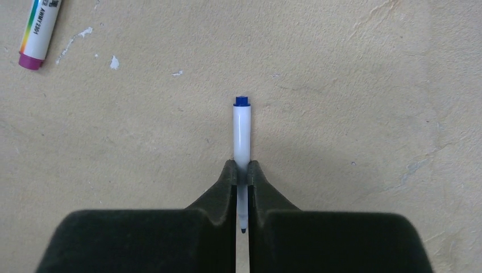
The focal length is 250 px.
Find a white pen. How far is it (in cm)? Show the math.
Pixel: (241, 107)
Edges: (241, 96), (241, 232)
Span in pixels = 232 − 96 = 136 px
Physical span ≈ 7.2 cm
Depth = focal length × physical span / span in pixels = 250 × 7.2 / 136 = 13.2 cm
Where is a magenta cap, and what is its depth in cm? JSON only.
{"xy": [30, 62], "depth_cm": 13.3}
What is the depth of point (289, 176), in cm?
15.3
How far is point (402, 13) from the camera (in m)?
0.13
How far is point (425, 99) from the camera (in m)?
0.14
